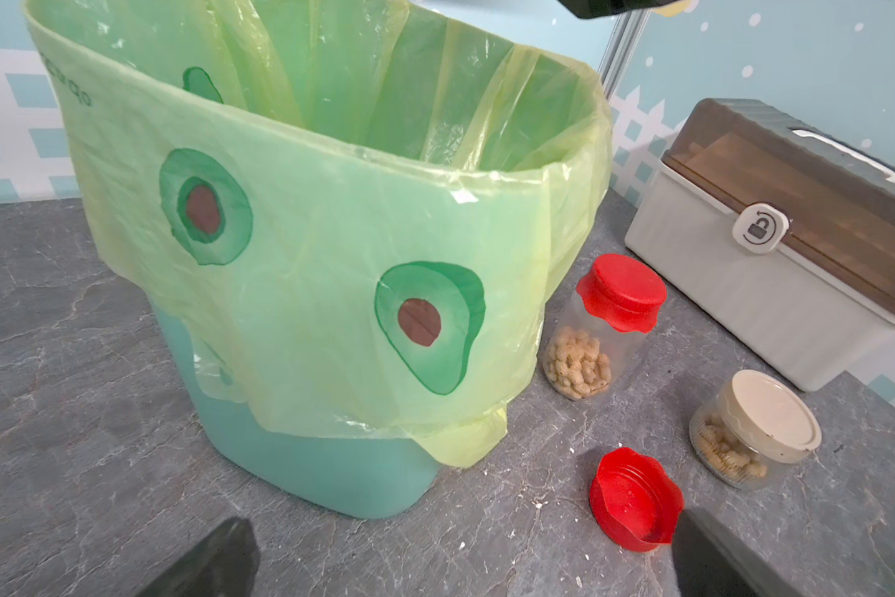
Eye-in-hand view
Input: The green bag at (308, 139) — how far ahead of the fingertips along the approach axis, in meters?
Output: The green bag at (308, 139) is 0.058 m ahead.
Input: How big a vertical shift, in the end effector's frame, aims the gripper at the green bag at (308, 139), in meters?
Output: Looks like 0.075 m up.
Input: On which side, left or right, of the fingers is the green bag at (308, 139)?
Output: From what I can see, left.
